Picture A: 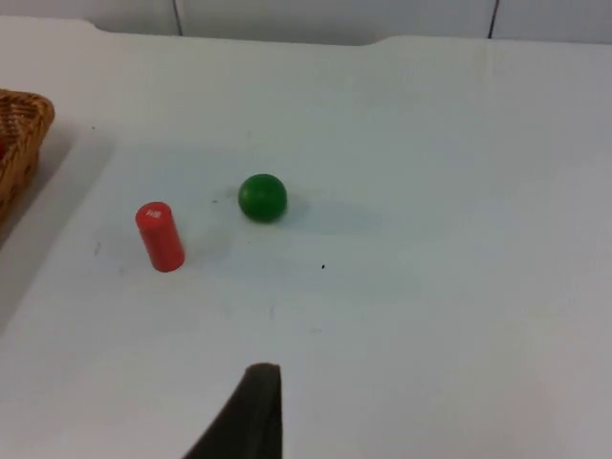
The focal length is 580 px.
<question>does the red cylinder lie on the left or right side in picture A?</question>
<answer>left</answer>
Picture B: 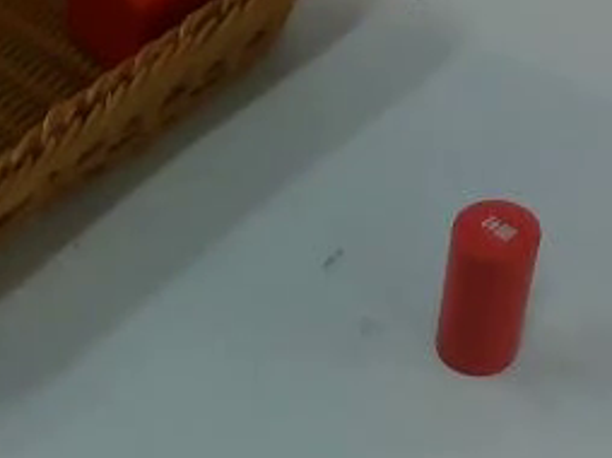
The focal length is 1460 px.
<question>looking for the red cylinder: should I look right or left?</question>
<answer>right</answer>
